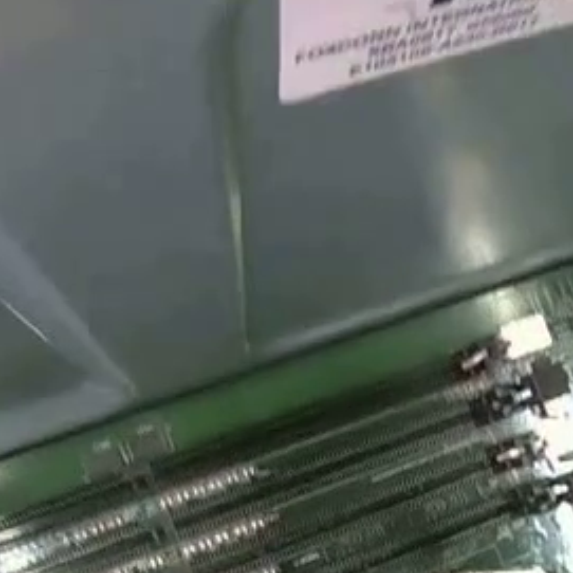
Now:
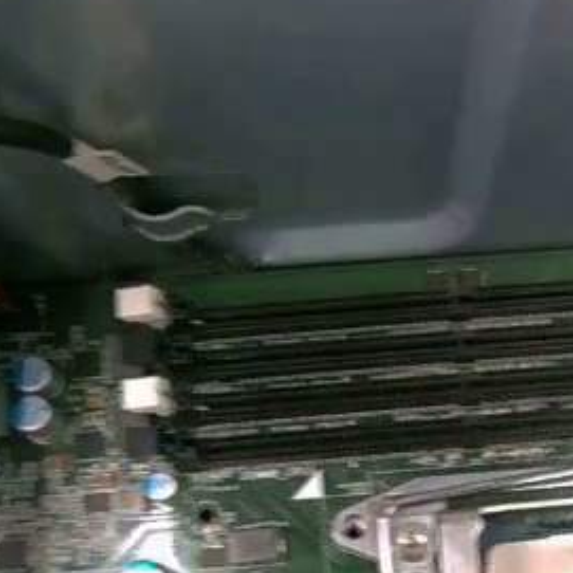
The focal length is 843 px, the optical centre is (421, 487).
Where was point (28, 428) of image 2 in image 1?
out of view
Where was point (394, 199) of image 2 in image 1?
[16, 398]
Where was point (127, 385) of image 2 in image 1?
out of view
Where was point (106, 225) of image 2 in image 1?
out of view
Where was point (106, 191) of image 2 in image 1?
out of view
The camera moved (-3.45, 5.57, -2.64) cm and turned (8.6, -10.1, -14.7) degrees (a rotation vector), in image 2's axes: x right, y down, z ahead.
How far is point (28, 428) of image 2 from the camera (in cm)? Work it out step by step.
In image 1: out of view, so can't triangulate
Depth by eye ≈ 17.8 cm
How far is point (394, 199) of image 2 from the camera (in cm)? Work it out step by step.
In image 1: (16, 398)
Lens distortion: small
Corrected for the turn = (16, 398) rotated by (-8.6, 10.1, 14.7) degrees = (206, 451)
Disparity in y = 451 - 199 = 252 px
Pixels from centre = 451 - 487 = -36 px
Depth = (focal length * move down - pixels from centre * move ahead) / disparity = (843 * 5.57 - (-36) * (-2.64)) / 252 = (4695.51 - 95.04) / 252 = 4600.47 / 252 = 18.3 cm
